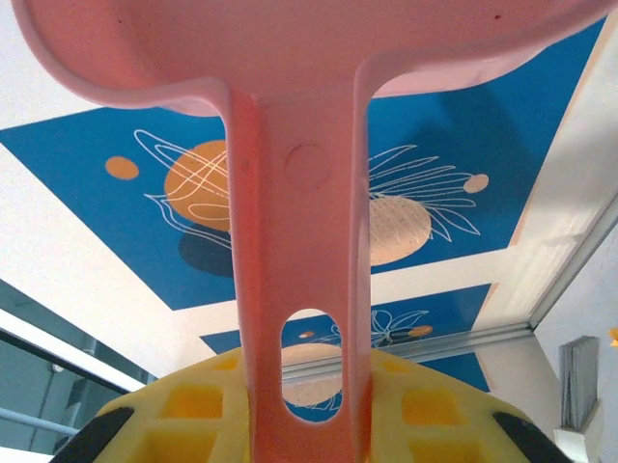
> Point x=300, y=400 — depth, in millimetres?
958 mm
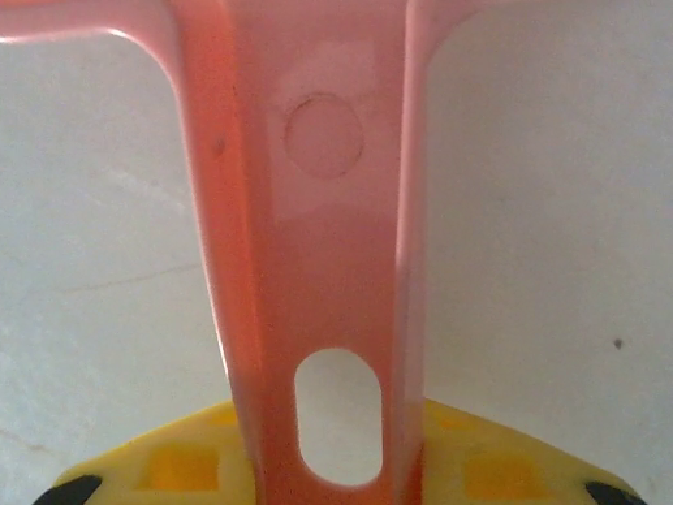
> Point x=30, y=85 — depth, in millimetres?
97 mm
